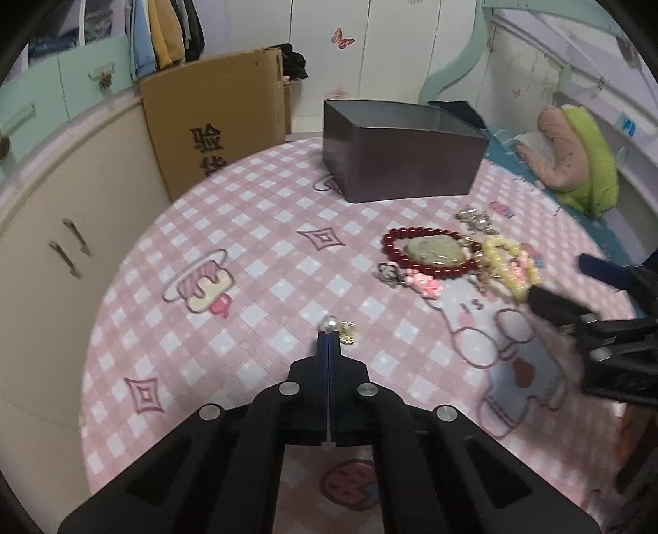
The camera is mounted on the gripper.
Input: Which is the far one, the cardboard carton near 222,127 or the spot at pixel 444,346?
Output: the cardboard carton near 222,127
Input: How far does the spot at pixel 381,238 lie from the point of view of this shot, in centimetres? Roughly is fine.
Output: 19 cm
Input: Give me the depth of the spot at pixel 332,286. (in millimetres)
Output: 156 mm
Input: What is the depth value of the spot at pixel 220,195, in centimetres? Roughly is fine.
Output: 21 cm
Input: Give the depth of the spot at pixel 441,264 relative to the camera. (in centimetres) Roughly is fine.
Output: 16 cm
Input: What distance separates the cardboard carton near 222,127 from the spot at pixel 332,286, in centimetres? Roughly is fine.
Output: 78 cm
